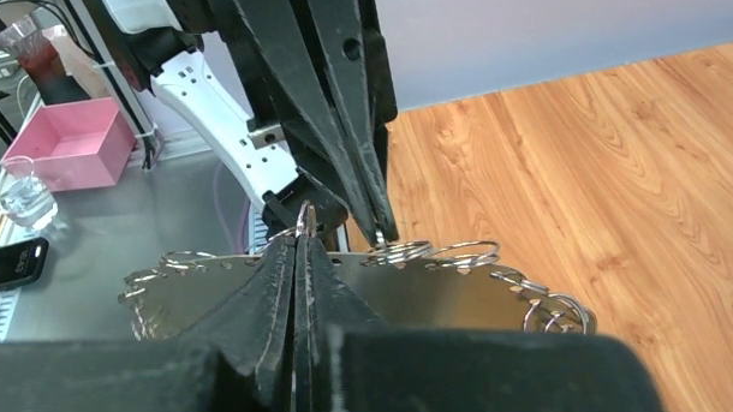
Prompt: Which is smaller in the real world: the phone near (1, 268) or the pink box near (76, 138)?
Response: the phone

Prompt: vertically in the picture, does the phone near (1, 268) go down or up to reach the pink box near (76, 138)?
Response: up

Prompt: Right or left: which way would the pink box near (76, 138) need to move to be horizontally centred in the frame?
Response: right

